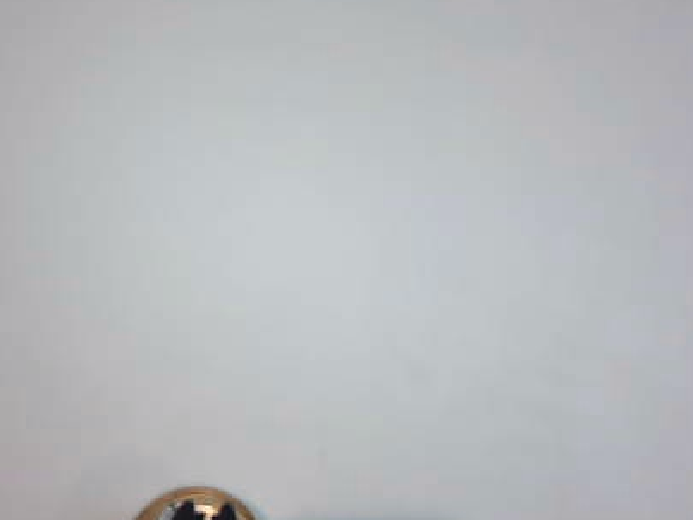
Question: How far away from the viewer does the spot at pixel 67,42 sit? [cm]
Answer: about 45.0 cm

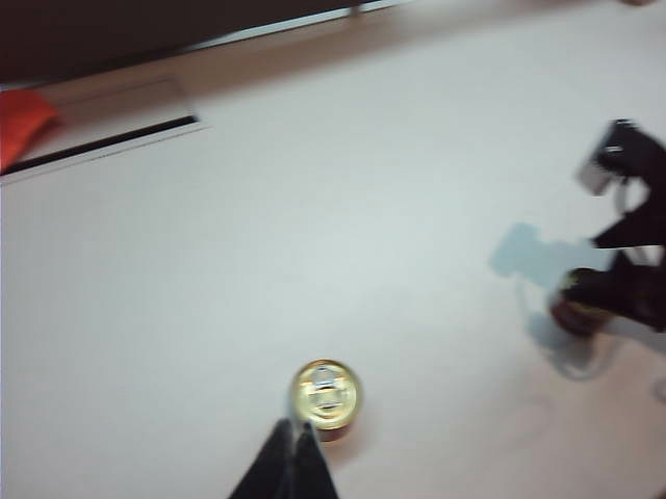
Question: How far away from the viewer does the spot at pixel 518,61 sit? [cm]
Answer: about 72.6 cm

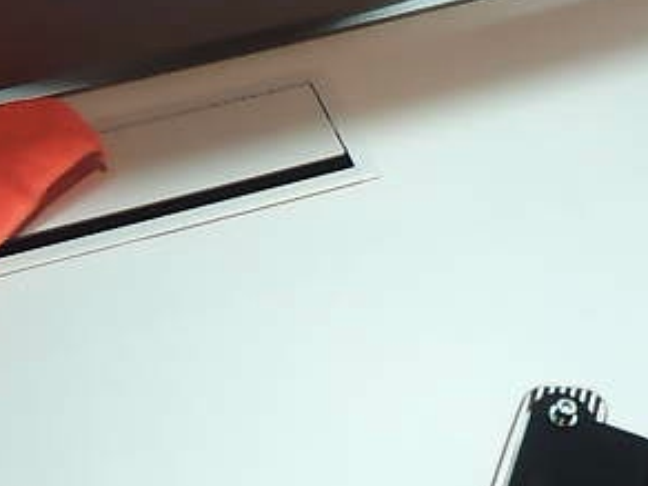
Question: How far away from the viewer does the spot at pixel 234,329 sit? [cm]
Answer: about 54.5 cm

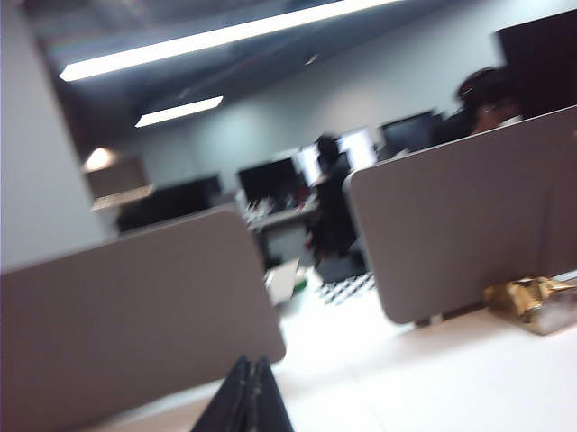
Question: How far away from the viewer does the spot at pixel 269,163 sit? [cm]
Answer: about 422.6 cm

